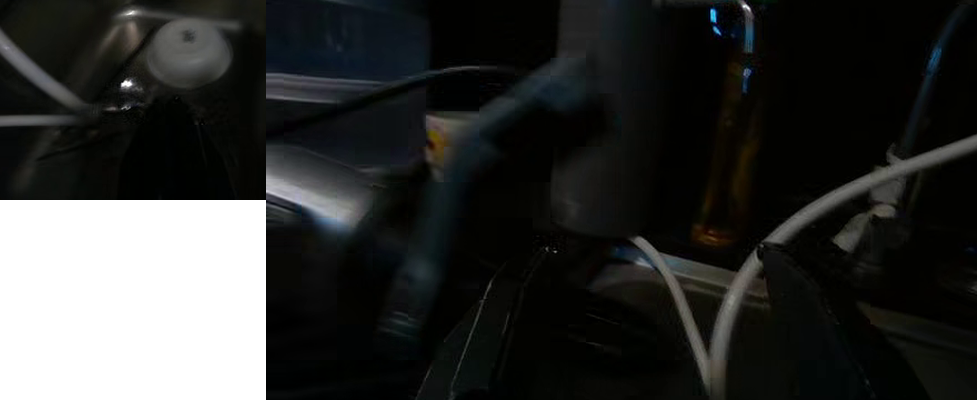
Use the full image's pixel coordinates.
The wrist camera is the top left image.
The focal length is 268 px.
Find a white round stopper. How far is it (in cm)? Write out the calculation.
Position in the image: (189, 53)
Opposite edges: (160, 81), (215, 28)
Apparent size = sqrt((215 - 160)**2 + (81 - 28)**2) = 76 px
Physical size ~ 13.9 cm
Depth = focal length * physical size / apparent size = 268 * 13.9 / 76 = 49.0 cm
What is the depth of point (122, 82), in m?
0.466
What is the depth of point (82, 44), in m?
0.483
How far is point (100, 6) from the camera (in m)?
0.501
